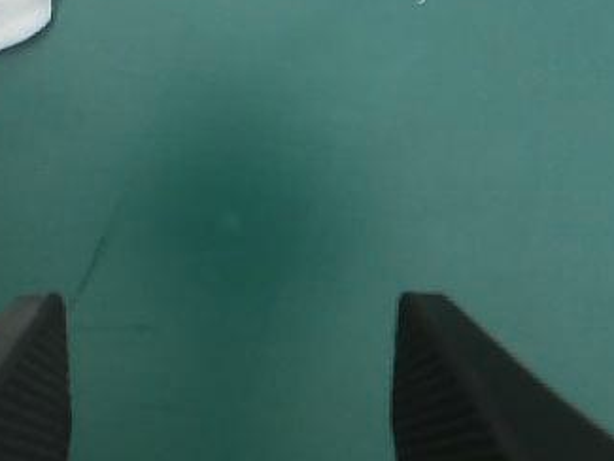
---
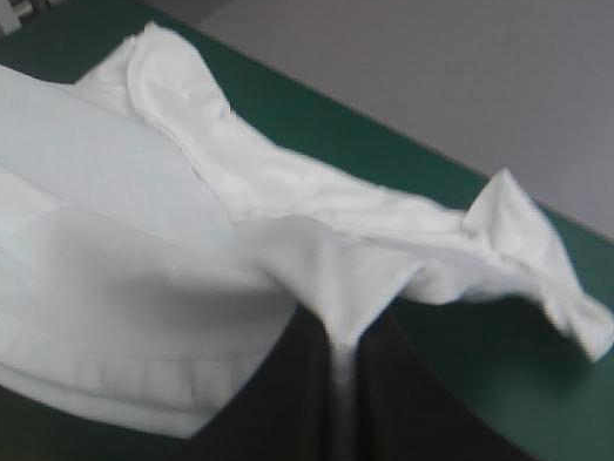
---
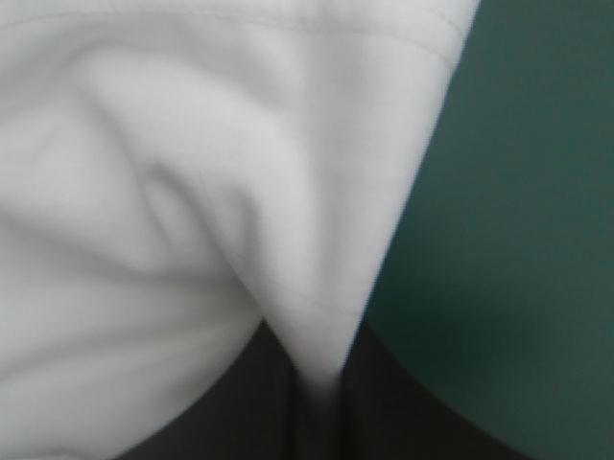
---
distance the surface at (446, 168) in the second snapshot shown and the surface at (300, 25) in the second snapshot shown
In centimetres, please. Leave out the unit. 159
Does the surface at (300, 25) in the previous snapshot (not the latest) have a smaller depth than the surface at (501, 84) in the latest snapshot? No
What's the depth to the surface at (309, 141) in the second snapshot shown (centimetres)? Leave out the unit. 64
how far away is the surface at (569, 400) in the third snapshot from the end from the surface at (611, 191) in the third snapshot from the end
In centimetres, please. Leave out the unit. 6
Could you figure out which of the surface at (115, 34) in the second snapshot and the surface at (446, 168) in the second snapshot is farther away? surface at (115, 34) in the second snapshot
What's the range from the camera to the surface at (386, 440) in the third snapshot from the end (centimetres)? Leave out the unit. 28
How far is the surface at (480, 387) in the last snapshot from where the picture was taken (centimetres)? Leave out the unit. 14
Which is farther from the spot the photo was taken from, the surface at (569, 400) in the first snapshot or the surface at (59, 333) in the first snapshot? surface at (569, 400) in the first snapshot
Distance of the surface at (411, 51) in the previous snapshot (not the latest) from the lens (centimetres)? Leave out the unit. 189
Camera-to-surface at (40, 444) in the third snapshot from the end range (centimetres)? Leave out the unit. 11
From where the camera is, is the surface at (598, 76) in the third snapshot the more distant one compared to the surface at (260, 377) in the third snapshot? Yes
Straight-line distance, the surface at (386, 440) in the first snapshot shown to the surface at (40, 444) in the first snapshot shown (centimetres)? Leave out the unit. 18
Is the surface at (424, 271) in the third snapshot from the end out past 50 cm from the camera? No
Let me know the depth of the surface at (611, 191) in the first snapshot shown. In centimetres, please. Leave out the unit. 27
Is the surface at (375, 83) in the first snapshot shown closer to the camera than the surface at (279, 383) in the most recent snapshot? No
